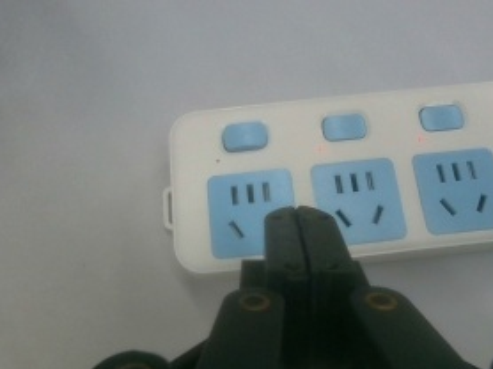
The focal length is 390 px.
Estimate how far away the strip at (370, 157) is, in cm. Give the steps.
Real span ≈ 6.9 cm
Opposite edges: (364, 95), (380, 254)
Span in pixels = sqrt((380 - 364)^2 + (254 - 95)^2) = 160 px
Depth = focal length * real span / span in pixels = 390 * 6.9 / 160 = 16.8 cm
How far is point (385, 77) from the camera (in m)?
0.204
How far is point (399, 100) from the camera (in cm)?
16.6
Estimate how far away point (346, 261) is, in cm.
8.4
